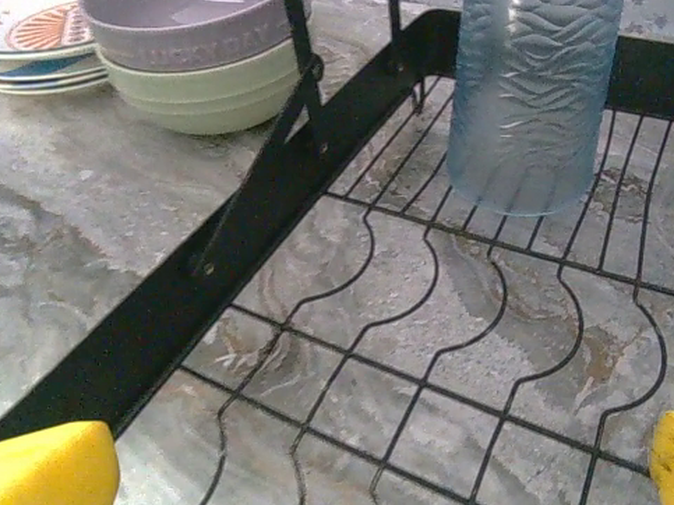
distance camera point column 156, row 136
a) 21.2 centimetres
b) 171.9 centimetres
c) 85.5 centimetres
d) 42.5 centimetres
d
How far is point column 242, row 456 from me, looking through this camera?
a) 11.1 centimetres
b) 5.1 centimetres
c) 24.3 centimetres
c
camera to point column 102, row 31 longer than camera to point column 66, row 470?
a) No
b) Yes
b
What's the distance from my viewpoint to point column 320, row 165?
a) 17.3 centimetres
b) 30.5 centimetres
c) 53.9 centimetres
b
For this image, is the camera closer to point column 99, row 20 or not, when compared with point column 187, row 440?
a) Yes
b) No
b
